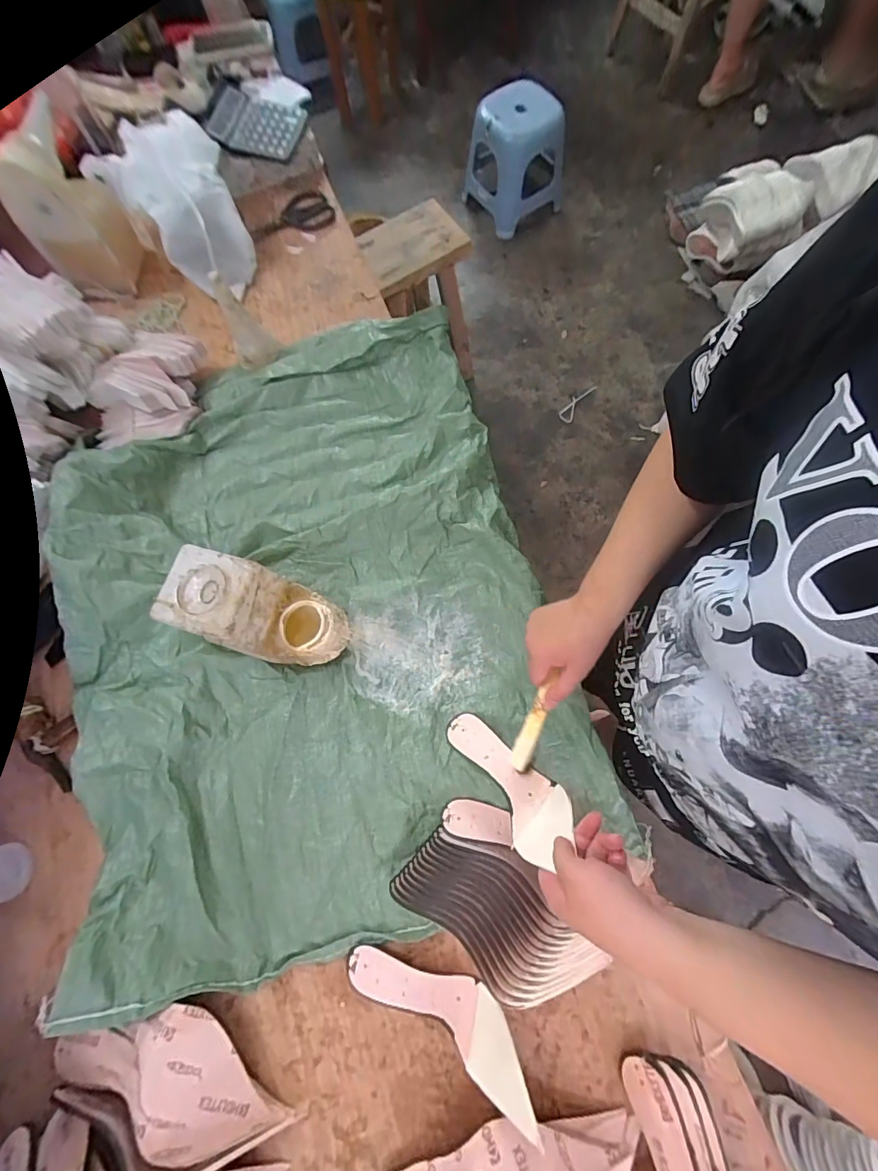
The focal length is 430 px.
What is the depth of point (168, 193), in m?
0.710
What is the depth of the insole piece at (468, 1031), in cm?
45.8
